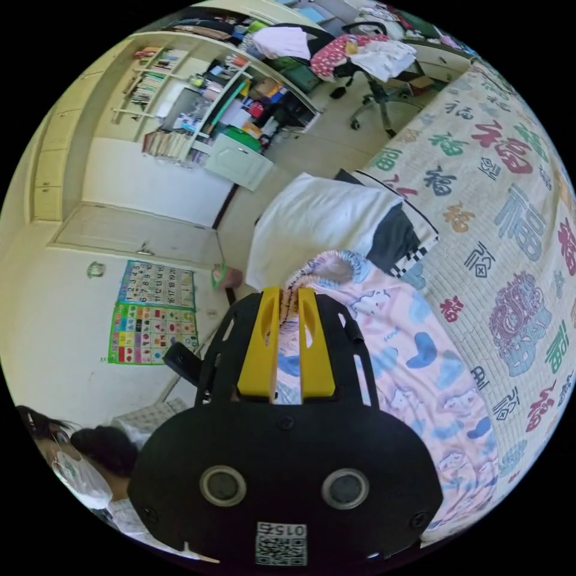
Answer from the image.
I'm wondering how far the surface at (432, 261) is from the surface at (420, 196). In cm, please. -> 14.5
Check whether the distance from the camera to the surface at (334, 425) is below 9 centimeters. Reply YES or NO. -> YES
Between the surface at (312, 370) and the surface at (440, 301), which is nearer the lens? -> surface at (312, 370)
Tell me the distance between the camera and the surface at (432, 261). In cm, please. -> 25.1
